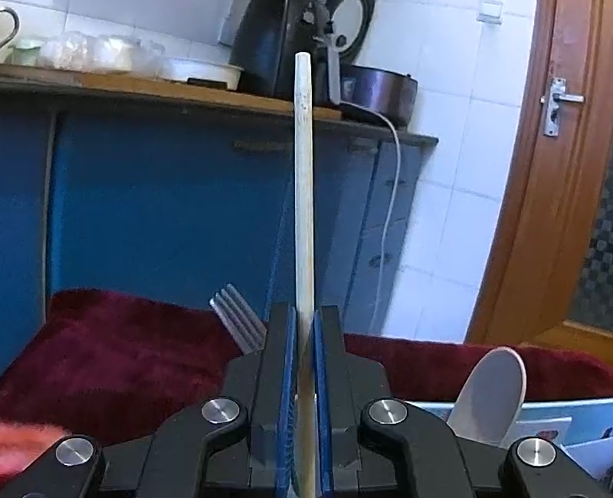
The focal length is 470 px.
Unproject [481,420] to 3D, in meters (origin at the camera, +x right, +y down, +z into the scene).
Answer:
(0.060, 0.061, 0.150)

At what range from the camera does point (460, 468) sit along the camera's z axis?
68 mm

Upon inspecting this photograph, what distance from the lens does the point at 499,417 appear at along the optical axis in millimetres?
145

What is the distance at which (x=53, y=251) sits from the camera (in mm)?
481

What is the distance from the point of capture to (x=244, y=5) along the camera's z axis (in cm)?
126.6

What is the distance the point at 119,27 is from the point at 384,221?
2.846 ft

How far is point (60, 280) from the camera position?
50.0 cm

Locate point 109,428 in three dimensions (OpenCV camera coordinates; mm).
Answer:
(-120, 114, 261)

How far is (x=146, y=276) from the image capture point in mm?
624

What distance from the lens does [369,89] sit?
4.225ft

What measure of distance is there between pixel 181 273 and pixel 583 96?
1.214m

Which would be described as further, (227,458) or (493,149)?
(493,149)

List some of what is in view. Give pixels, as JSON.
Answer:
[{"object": "long pale chopstick", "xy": [303, 191]}]

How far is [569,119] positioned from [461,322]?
0.743m

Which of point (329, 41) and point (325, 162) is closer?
point (325, 162)

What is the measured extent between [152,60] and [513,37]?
1077 mm

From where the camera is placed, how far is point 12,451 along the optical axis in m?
0.213

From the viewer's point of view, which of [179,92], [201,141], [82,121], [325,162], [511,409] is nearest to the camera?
[511,409]
